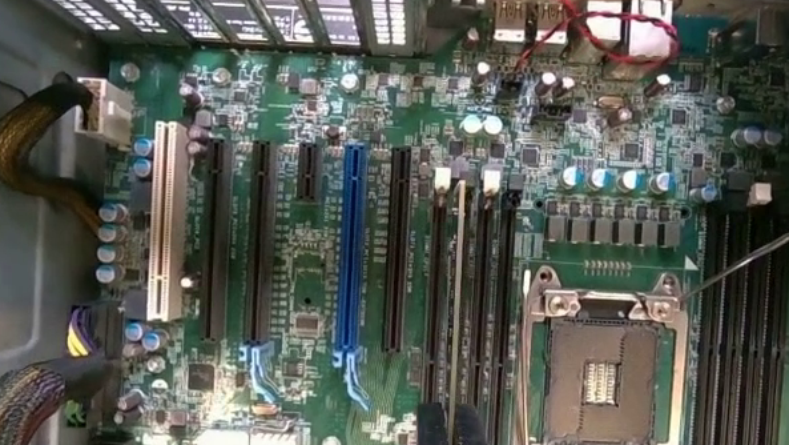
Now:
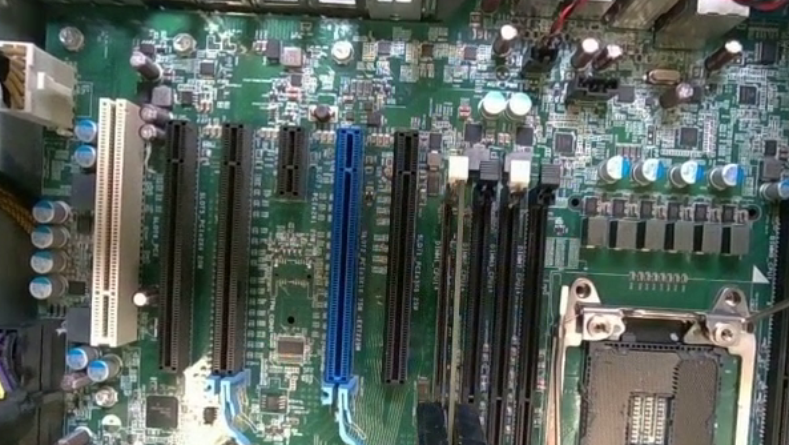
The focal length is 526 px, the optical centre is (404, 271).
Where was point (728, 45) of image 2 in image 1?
[659, 78]
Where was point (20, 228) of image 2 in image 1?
[87, 226]
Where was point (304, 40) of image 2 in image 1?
[318, 73]
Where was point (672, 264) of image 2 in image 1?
[618, 254]
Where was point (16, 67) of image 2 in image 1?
[94, 98]
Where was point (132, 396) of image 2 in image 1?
[177, 364]
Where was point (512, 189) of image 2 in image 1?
[487, 194]
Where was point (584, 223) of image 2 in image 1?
[546, 221]
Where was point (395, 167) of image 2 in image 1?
[393, 176]
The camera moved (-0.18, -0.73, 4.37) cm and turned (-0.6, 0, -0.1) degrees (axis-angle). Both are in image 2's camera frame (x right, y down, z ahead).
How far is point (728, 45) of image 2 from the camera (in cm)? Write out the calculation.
Same point in image 1: (659, 78)
Lens distortion: small
Corrected for the turn = (659, 78) rotated by (0.6, 0, 0.1) degrees = (660, 72)
Shift in x = 660 − 728 = -68 px
Pixels from centre = 660 − 404 = 256 px
Depth = (focal length × move right − pixels from centre × move ahead) ÷ shift = (526 × (-0.18) − 256 × 4.37) ÷ (-68) = (-94.68 − 1118.72) ÷ (-68) = -1213.4 ÷ (-68) = 17.8 cm
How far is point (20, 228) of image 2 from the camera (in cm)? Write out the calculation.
Same point in image 1: (87, 226)
Lens distortion: small
Corrected for the turn = (87, 226) rotated by (0.6, 0, 0.1) degrees = (87, 220)
Shift in x = 87 − 20 = 67 px
Pixels from centre = 87 − 404 = -317 px
Depth = (focal length × move right − pixels from centre × move ahead) ÷ shift = (526 × (-0.18) − (-317) × 4.37) ÷ 67 = (-94.68 − (-1385.29)) ÷ 67 = 1290.61 ÷ 67 = 19.3 cm
